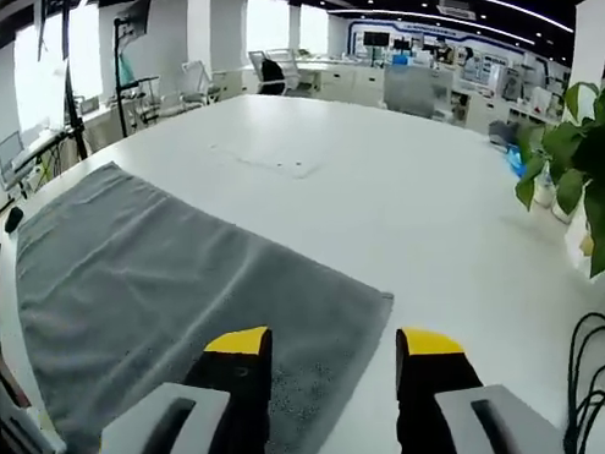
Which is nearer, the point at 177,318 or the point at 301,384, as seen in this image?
the point at 301,384

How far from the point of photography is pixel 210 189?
1.314 feet

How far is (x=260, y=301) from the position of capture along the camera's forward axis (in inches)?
9.19

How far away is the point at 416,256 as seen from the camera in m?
0.27

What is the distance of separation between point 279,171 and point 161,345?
1.094 feet

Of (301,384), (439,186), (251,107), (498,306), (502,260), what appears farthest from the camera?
(251,107)

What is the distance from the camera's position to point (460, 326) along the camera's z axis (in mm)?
196

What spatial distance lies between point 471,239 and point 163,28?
5.42 meters

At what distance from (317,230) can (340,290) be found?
0.309 feet

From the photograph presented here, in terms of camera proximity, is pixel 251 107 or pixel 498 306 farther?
pixel 251 107

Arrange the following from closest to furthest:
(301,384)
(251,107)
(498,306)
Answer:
(301,384) → (498,306) → (251,107)

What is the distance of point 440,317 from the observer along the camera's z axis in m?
0.21

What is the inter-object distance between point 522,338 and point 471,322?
6.5cm

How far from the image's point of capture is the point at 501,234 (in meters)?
0.29

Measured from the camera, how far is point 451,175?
1.401 ft

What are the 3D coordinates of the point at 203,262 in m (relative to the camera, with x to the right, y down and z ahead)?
(-0.111, 0.040, 0.273)

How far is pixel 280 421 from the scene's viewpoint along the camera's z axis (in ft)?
0.48

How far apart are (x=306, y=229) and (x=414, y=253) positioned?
0.13m

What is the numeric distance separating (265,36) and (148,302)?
20.640ft

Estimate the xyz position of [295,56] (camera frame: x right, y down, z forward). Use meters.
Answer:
(-0.130, -1.982, 2.555)

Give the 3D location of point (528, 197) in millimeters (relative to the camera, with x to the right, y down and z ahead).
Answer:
(342, -41, 279)

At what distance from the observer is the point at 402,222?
1.053 feet
